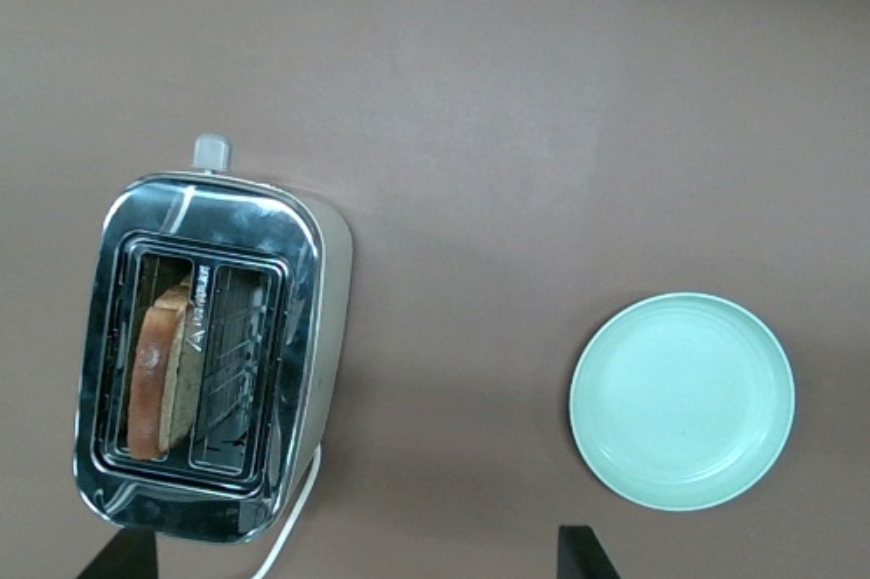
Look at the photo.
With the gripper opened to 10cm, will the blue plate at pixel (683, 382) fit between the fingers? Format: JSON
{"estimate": false}
